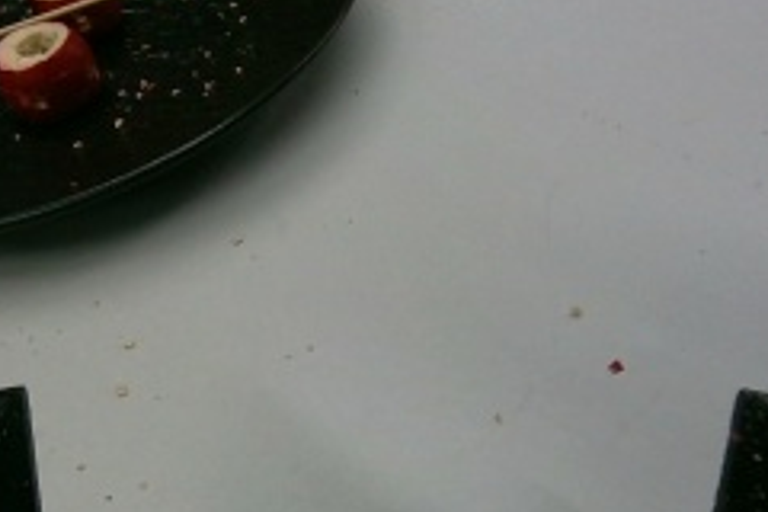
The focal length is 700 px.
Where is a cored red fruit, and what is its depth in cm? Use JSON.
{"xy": [49, 78], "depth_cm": 20.0}
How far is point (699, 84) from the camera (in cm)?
18.4
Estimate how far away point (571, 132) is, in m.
0.18
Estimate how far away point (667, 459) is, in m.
0.13
